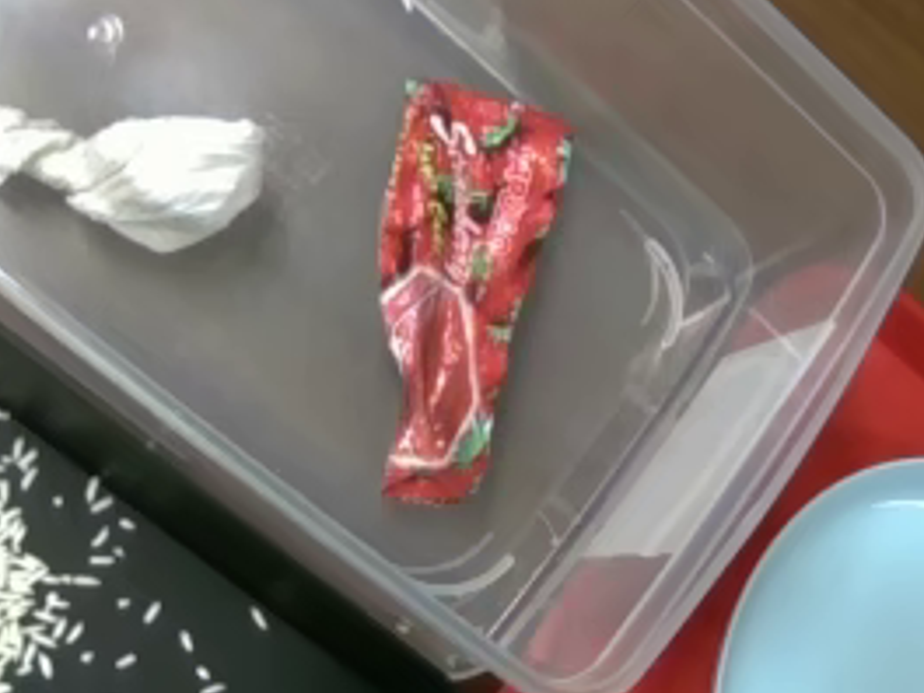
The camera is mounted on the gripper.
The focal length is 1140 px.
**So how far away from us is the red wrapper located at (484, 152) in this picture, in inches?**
14 inches

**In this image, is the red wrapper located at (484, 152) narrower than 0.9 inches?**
no

